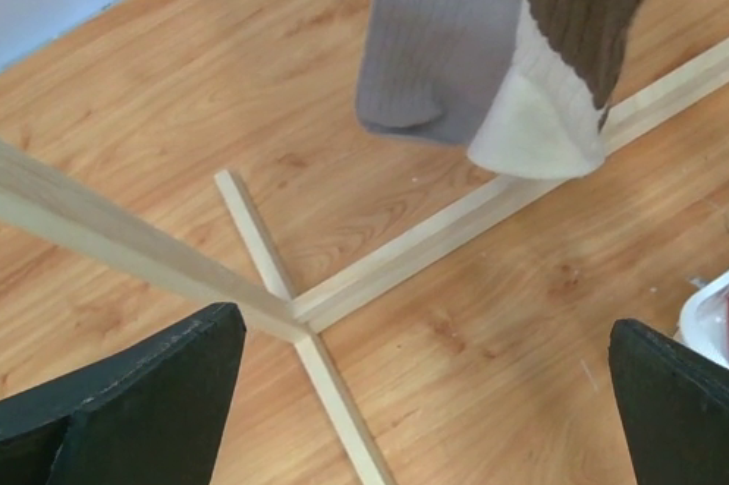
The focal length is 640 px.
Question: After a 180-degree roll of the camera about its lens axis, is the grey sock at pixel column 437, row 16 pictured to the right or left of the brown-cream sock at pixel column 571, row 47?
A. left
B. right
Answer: B

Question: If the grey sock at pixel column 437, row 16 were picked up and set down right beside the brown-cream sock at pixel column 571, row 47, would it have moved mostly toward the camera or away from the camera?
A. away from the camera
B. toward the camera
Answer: B

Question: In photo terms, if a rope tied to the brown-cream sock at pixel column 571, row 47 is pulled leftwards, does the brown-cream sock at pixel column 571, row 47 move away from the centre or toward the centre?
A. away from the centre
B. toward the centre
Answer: B

